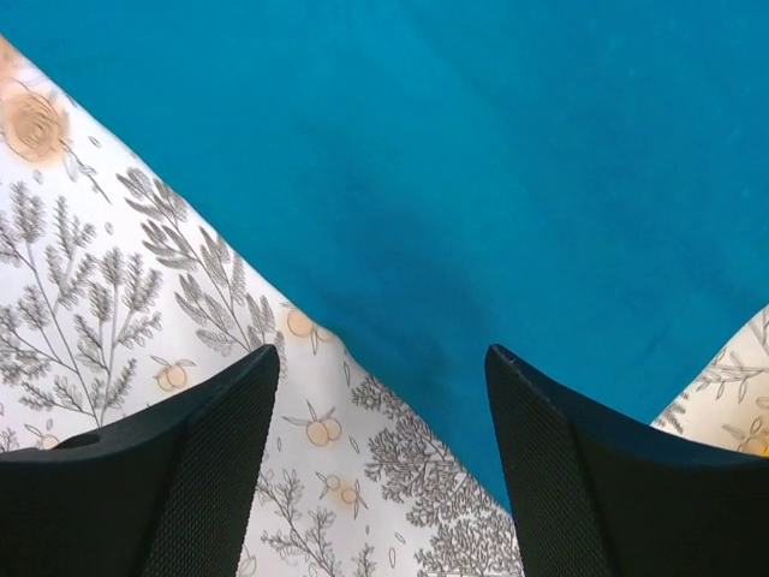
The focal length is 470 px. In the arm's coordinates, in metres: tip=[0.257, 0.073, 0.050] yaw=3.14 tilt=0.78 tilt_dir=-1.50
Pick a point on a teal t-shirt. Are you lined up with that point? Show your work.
Teal t-shirt: pixel (458, 177)
Where the gripper would land if lowered straight down: (389, 332)
Gap right in the picture: about 0.027 m
Gap up in the picture: about 0.060 m
Picture right, in the arm's axes = (cos(yaw), sin(yaw)) = (cos(3.14), sin(3.14)) = (-1.000, 0.002)
Picture up, in the arm's axes = (-sin(yaw), cos(yaw)) = (-0.002, -1.000)
Move = gap right * picture right + gap up * picture up = 0.027 * (-1.000, 0.002) + 0.060 * (-0.002, -1.000) = (-0.027, -0.060) m
Goal = tip + move = (0.257, 0.073) + (-0.027, -0.060) = (0.230, 0.013) m
Distance to move = sqrt((-0.027)^2 + (-0.060)^2) = 0.066 m
Lined up (within 0.02 m)? 0.066 >= 0.02, so no
